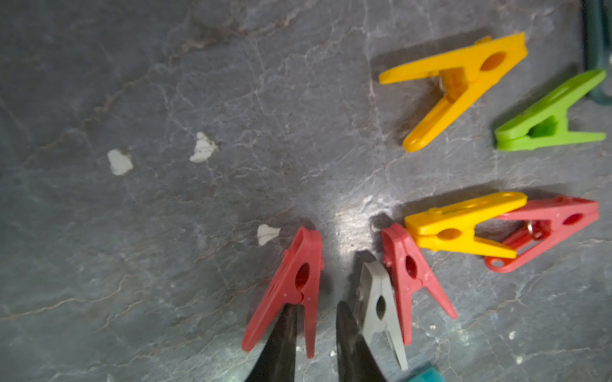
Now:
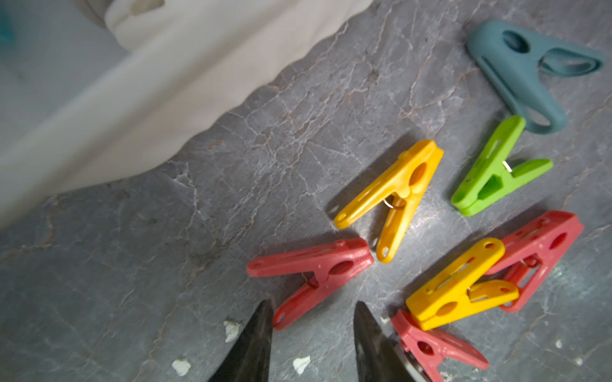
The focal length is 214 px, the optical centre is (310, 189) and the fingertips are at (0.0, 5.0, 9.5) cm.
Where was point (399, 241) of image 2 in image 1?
[433, 136]
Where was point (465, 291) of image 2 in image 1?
[474, 225]
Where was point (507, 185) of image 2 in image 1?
[559, 135]
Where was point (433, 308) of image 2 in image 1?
[436, 227]
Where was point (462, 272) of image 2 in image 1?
[476, 207]
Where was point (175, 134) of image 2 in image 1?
out of view
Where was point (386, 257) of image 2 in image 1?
[412, 146]
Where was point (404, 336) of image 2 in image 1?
[397, 243]
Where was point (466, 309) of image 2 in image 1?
[467, 244]
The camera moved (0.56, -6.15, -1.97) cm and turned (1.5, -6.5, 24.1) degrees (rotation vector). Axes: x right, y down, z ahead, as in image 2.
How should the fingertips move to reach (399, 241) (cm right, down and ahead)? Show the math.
Same point in image 1: (433, 136)
Lens distortion: small
Corrected for the turn = (433, 136) rotated by (-1.5, 6.5, -24.1) degrees = (431, 85)
Parallax in y = 85 - 241 = -156 px
Pixels from centre = 85 - 189 = -104 px
Depth = (focal length * move down - pixels from centre * move ahead) / parallax = (214 * (-6.15) - (-104) * (-1.97)) / (-156) = (-1316.1 - 204.88) / (-156) = -1520.98 / (-156) = 9.7 cm
Right of the camera ~ 4.1 cm
Down from the camera ~ 2.2 cm
Offset = (right, down, depth) - fingertips = (4.1, 2.2, 9.7) - (0.0, 5.0, 9.5) = (4.1, -2.8, 0.2) cm
Would the fingertips close on that exact spot? no
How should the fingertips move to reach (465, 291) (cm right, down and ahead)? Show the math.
Same point in image 1: (474, 225)
Lens distortion: small
Corrected for the turn = (474, 225) rotated by (-1.5, 6.5, -24.1) degrees = (518, 152)
Parallax in y = 152 - 291 = -139 px
Pixels from centre = 152 - 189 = -37 px
Depth = (focal length * move down - pixels from centre * move ahead) / parallax = (214 * (-6.15) - (-37) * (-1.97)) / (-139) = (-1316.1 - 72.89) / (-139) = -1388.99 / (-139) = 10.0 cm
Right of the camera ~ 7.3 cm
Down from the camera ~ 4.5 cm
Offset = (right, down, depth) - fingertips = (7.3, 4.5, 10.0) - (0.0, 5.0, 9.5) = (7.3, -0.5, 0.5) cm
Would the fingertips close on that exact spot? no
